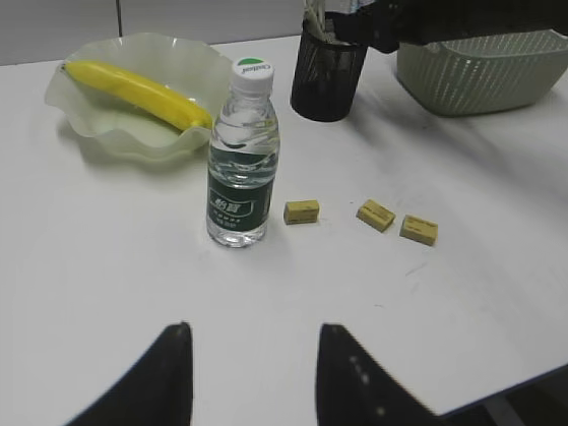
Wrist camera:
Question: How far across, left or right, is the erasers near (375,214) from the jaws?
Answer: Right: 12.6 centimetres

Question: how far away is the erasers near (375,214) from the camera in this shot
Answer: 49.4 centimetres

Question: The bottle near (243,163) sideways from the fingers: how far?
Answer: Left: 0.4 centimetres

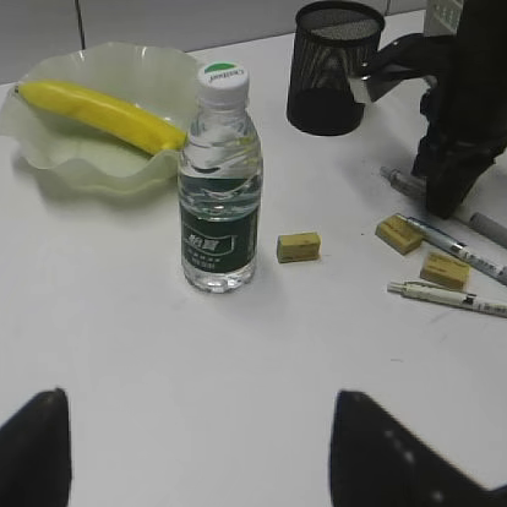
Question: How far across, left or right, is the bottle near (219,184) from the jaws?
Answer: Right: 1.8 centimetres

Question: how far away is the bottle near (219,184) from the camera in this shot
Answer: 39.1 centimetres

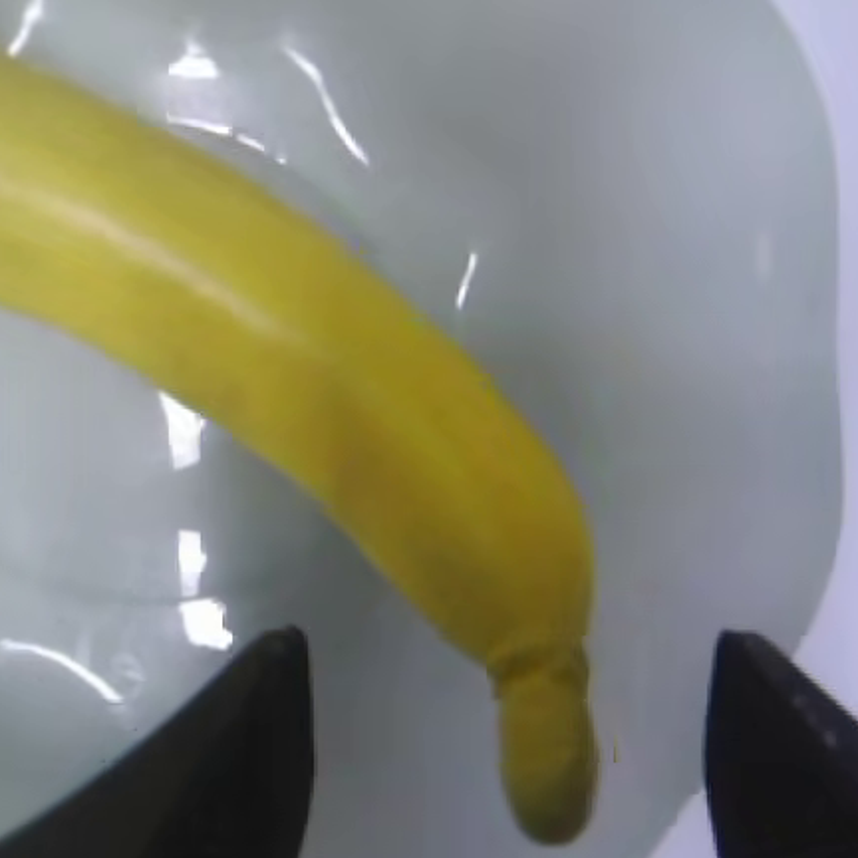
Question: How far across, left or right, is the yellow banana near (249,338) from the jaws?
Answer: Left: 3.8 centimetres

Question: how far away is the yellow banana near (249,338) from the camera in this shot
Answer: 14.5 centimetres

